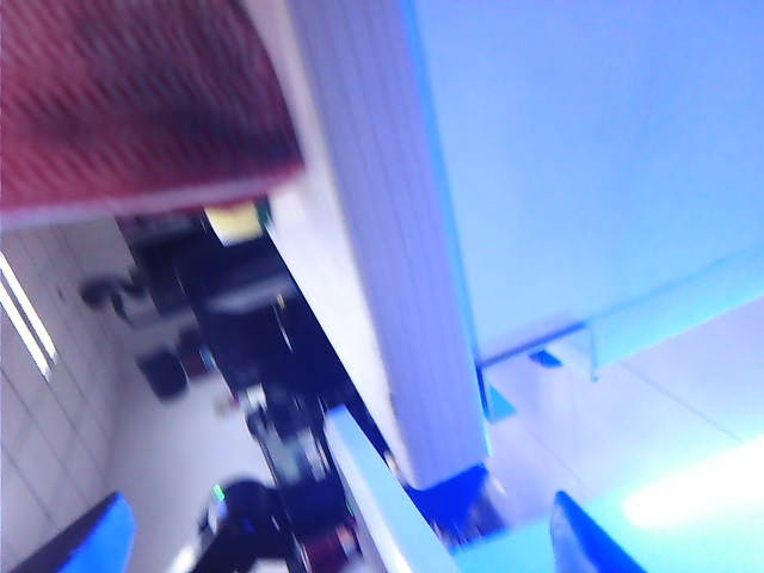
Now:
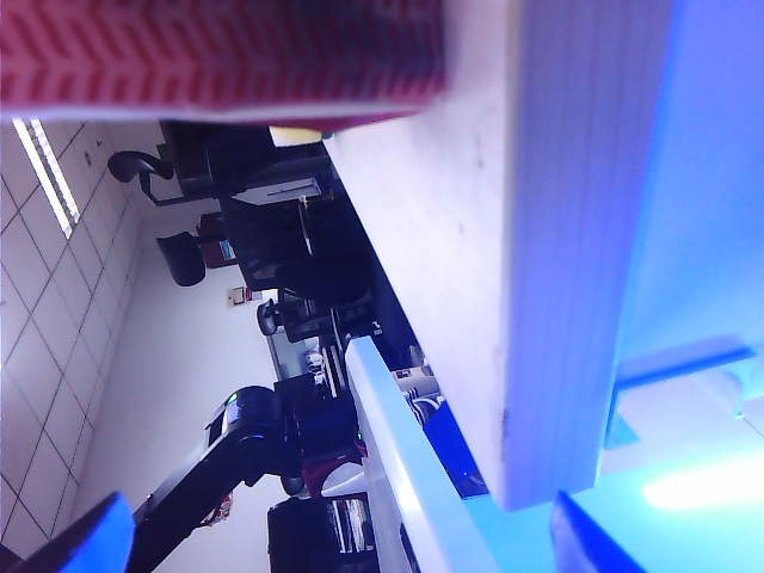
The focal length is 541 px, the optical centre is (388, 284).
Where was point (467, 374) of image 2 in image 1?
[372, 380]
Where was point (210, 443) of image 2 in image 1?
[204, 546]
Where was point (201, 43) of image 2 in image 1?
[120, 164]
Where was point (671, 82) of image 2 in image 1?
[437, 141]
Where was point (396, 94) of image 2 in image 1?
[268, 176]
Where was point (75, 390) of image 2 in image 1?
hidden
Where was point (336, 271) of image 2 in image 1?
[318, 361]
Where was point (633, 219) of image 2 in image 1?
[441, 234]
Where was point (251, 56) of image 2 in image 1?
[156, 167]
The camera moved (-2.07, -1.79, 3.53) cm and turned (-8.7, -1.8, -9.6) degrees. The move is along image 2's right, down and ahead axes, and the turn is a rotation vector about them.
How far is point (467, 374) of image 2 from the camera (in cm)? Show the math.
Same point in image 1: (372, 380)
Lens distortion: small
Without the rotation = (372, 380) rotated by (8.7, 1.8, 9.6) degrees = (380, 295)
Parallax in x = 380 - 467 = -87 px
Pixels from centre = 380 - 388 = -8 px
Depth = (focal length * move right - pixels from centre * move ahead) / parallax = (541 * (-2.07) - (-8) * 3.53) / (-87) = (-1119.87 - (-28.24)) / (-87) = -1091.63 / (-87) = 12.5 cm
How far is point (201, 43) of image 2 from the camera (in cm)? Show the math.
Same point in image 1: (120, 164)
Lens distortion: small
Without the rotation = (120, 164) rotated by (8.7, 1.8, 9.6) degrees = (159, 33)
Parallax in x = 159 - 201 = -42 px
Pixels from centre = 159 - 388 = -229 px
Depth = (focal length * move right - pixels from centre * move ahead) / parallax = (541 * (-2.07) - (-229) * 3.53) / (-42) = (-1119.87 - (-808.37)) / (-42) = -311.5 / (-42) = 7.4 cm
